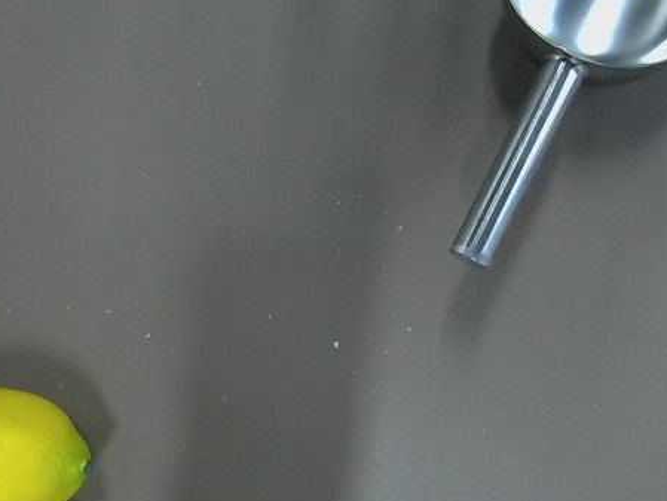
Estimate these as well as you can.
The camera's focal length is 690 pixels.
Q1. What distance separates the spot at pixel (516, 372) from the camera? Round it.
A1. 33 cm

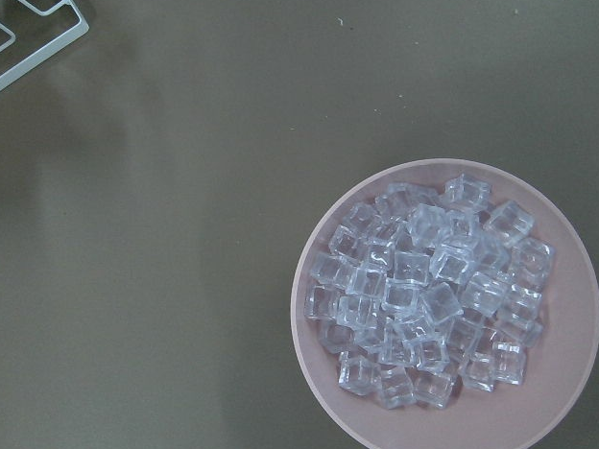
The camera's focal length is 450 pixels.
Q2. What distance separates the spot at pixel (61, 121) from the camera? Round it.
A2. 39 cm

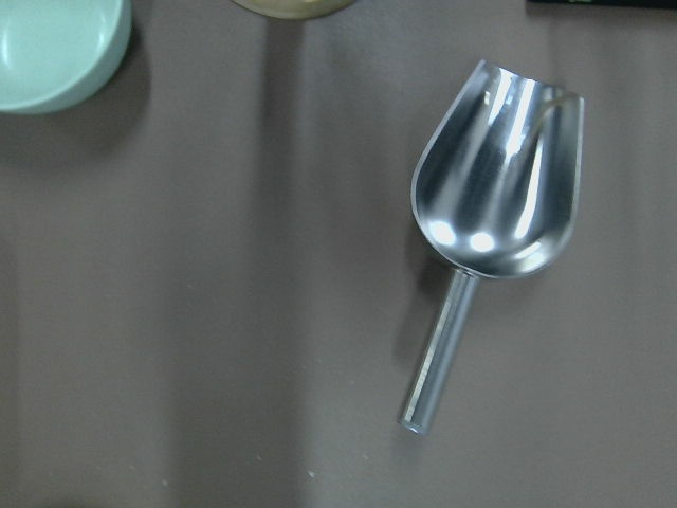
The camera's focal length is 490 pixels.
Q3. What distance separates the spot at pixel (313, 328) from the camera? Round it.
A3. 33 cm

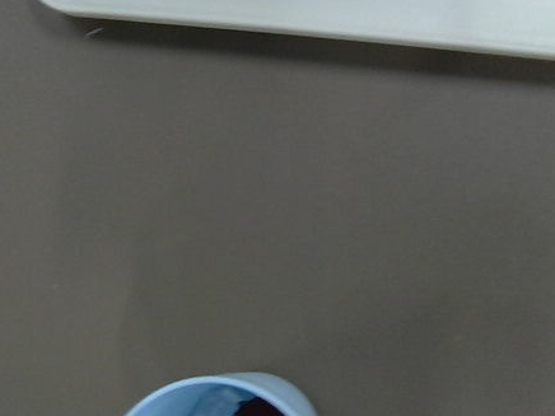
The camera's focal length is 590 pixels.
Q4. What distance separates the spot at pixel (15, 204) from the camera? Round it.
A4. 29 cm

